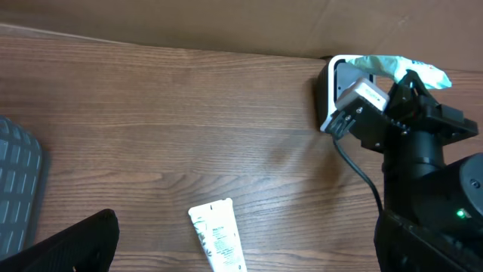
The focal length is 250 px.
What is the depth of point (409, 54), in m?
0.510
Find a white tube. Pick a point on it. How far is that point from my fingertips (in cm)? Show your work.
Where the fingertips would meet: pixel (240, 223), depth ≈ 9.5 cm
White tube: pixel (212, 215), depth ≈ 38.3 cm
Ahead = object depth - fingertip depth = 38.3 - 9.5 = 28.8 cm
Right of the fingertips ≈ -4.7 cm
Down from the fingertips ≈ 8.9 cm
Straight-line distance = sqrt(ahead^2 + right^2 + down^2) = sqrt(28.8^2 + (-4.7)^2 + 8.9^2) = 30.5 cm
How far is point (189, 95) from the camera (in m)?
0.468
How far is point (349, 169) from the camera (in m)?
0.458
